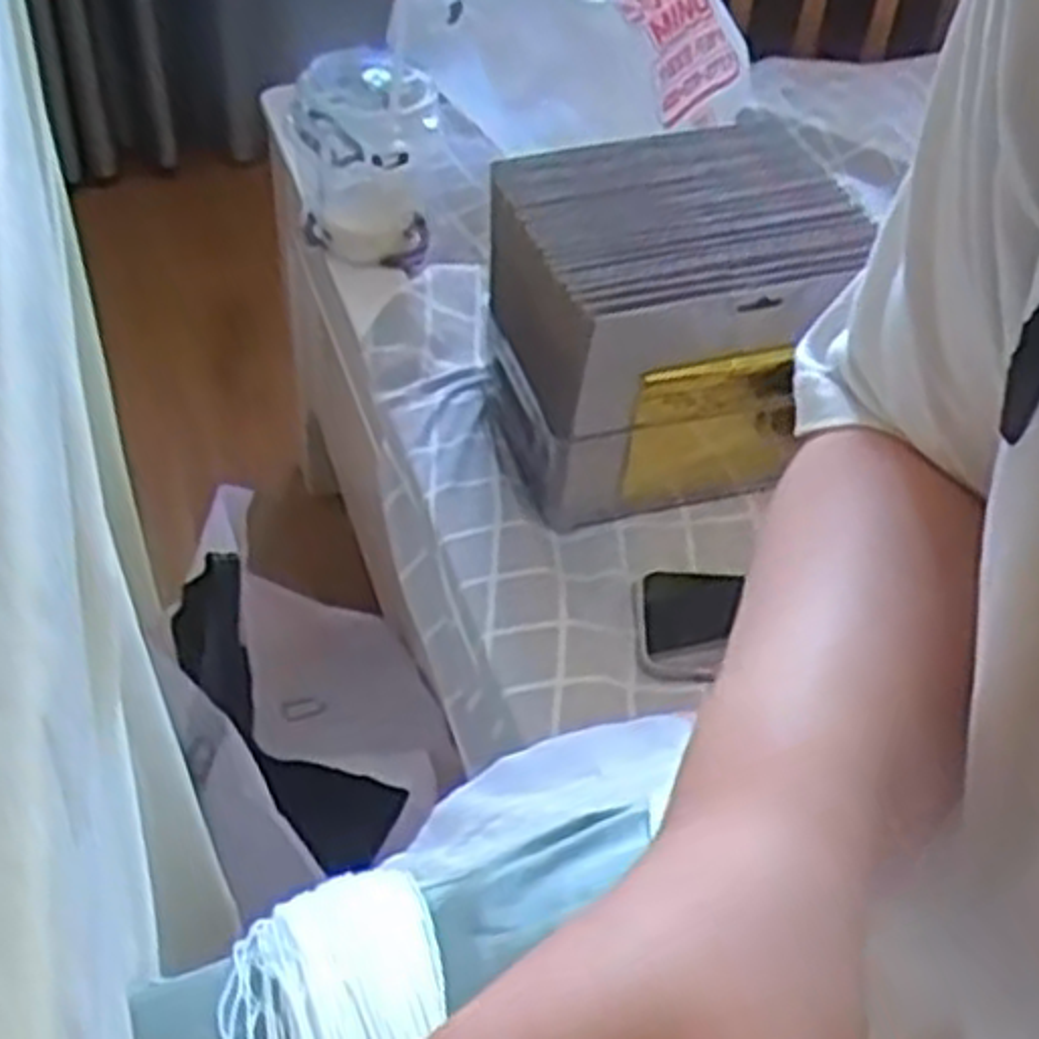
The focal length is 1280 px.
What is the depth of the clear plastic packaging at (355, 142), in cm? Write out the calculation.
Edges: (364, 46), (364, 263)
Actual span ≈ 15.6 cm
Span in pixels = 263 - 46 = 217 px
Depth = focal length × actual span / span in pixels = 1280 × 15.6 / 217 = 92.0 cm
